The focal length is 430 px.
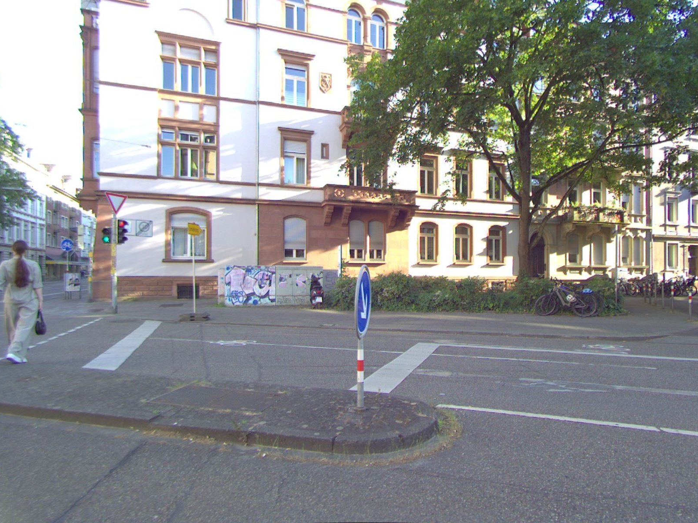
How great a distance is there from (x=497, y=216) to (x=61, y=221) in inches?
2837

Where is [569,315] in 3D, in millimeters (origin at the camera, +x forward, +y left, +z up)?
(13196, -6932, -1623)

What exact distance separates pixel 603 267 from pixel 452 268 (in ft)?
40.4

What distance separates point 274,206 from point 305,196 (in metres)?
1.74

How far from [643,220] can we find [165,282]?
3237 centimetres

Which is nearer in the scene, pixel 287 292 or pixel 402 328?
pixel 402 328

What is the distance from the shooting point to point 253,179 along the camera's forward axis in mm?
22257

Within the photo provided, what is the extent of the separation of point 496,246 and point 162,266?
64.5ft

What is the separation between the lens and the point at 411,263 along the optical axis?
81.8 ft

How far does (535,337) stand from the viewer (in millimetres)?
9999

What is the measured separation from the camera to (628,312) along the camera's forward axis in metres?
13.7

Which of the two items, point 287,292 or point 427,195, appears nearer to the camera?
point 287,292

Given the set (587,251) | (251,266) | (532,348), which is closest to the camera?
(532,348)

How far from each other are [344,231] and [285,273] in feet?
20.7

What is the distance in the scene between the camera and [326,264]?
23219 mm

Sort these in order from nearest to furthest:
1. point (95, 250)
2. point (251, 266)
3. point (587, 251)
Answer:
point (251, 266)
point (95, 250)
point (587, 251)

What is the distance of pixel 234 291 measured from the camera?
57.8 feet

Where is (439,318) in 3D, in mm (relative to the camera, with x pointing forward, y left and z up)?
(12870, -2751, -1666)

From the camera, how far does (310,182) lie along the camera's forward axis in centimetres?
2307

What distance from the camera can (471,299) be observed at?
49.6ft

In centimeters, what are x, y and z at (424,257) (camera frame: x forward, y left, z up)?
(2548, -455, 21)

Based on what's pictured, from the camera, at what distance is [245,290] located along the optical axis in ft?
58.3
